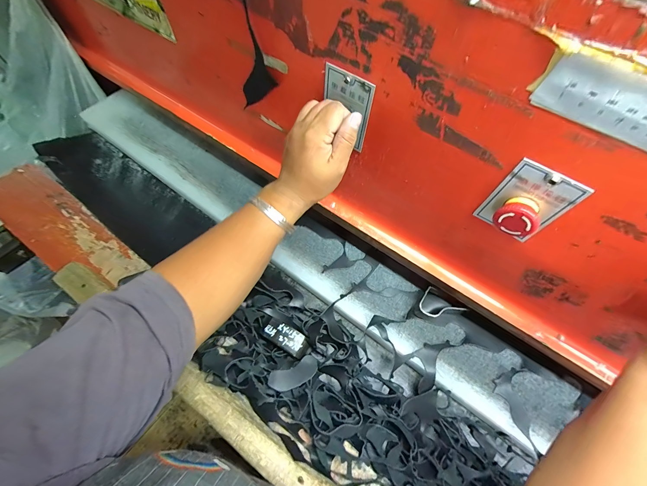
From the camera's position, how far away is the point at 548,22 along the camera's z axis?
18.2 cm

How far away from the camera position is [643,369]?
0.810ft

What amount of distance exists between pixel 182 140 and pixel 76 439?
560 mm

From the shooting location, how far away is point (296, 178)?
309 mm

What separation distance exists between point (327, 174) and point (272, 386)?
0.990 feet

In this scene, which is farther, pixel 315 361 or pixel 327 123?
pixel 315 361

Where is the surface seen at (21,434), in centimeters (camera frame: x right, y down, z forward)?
(-16.9, 10.7, 15.9)

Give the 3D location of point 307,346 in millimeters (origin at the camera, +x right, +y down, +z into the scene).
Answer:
(-25, 160, 442)

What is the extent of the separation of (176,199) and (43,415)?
0.469 metres

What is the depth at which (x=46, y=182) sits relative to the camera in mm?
579

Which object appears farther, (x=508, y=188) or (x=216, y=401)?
(x=216, y=401)

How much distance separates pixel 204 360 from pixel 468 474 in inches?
15.78

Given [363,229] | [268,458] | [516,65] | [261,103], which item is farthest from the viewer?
[363,229]

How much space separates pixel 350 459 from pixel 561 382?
0.338 meters

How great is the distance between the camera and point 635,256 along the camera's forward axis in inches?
10.23

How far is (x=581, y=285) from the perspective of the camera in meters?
0.320

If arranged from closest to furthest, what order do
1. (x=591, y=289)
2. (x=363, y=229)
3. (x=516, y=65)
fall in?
(x=516, y=65)
(x=591, y=289)
(x=363, y=229)

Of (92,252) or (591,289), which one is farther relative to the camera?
(92,252)

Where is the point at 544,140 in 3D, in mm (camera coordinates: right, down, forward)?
(181, -84, 233)

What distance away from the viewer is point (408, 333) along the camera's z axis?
18.00 inches

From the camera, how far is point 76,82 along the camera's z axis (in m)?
0.584

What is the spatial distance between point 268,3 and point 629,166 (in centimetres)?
34.7

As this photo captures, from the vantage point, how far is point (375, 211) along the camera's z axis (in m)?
0.442
